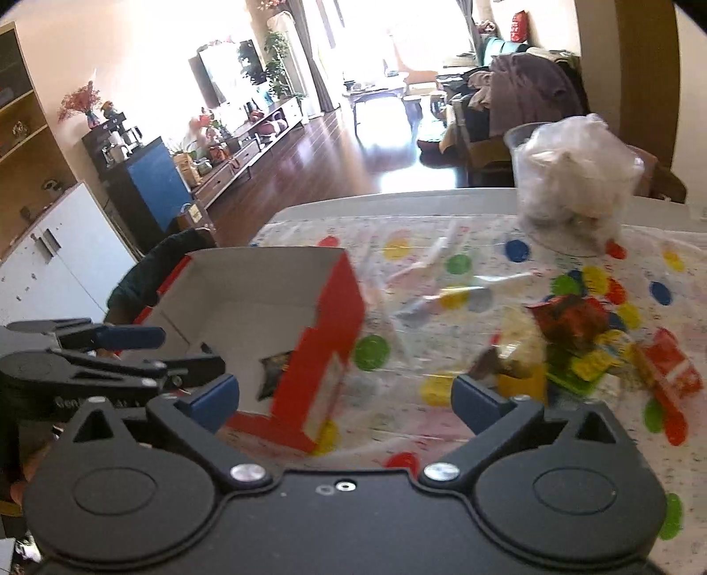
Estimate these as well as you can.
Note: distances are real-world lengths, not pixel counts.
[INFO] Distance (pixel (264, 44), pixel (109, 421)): 476 cm
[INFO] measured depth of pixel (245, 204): 270 cm
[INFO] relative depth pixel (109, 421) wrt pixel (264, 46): -317 cm
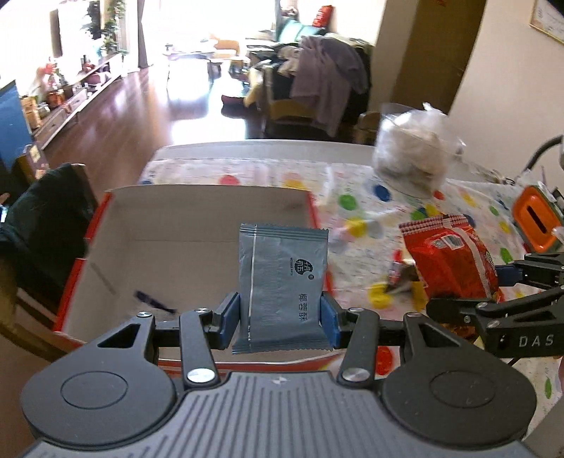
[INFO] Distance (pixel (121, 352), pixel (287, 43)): 227 cm
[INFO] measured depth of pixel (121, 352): 6 cm
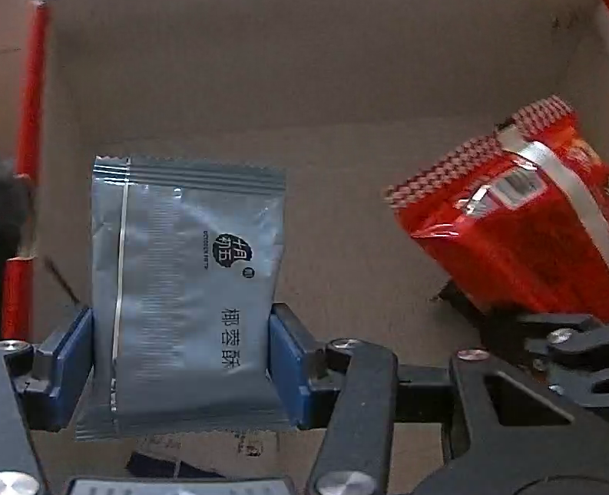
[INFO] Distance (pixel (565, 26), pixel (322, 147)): 15 cm
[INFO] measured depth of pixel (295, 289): 27 cm
